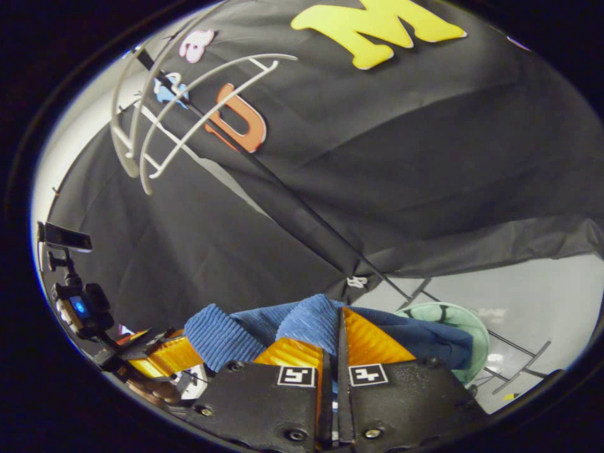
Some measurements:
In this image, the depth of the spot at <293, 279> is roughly 106.3 cm.
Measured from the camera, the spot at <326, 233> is 94.3 cm away.
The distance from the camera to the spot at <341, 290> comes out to 112.7 cm.
